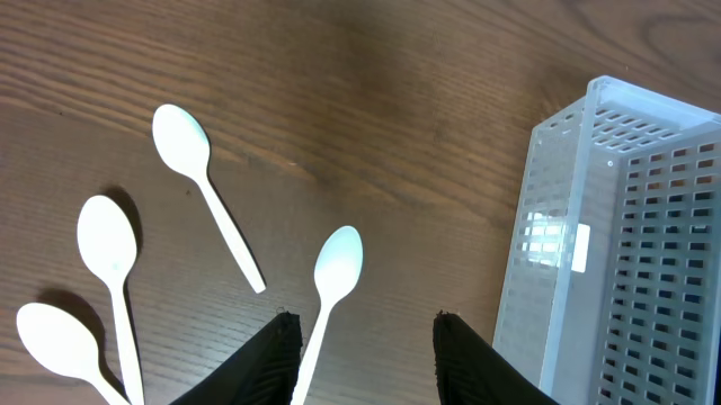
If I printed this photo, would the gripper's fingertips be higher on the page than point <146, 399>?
yes

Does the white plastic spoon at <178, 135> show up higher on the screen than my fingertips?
yes

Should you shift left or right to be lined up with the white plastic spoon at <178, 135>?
left

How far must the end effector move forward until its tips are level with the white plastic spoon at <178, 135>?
approx. 8.4in

